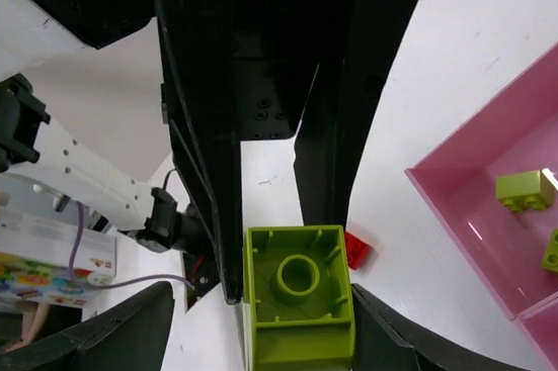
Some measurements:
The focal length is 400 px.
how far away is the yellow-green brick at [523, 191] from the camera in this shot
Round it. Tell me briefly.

30cm or so.

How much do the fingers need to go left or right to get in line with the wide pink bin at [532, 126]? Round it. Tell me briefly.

23cm right, more or less.

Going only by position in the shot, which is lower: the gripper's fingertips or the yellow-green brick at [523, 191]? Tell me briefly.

In the shot, the gripper's fingertips appear lower than the yellow-green brick at [523, 191].

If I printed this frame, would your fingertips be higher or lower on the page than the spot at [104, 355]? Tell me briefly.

The fingertips are higher in the frame.

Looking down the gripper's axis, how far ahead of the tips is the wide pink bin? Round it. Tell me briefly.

21cm in the pointing direction.

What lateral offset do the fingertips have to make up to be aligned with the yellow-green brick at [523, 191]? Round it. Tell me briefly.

Approximately 20cm right.

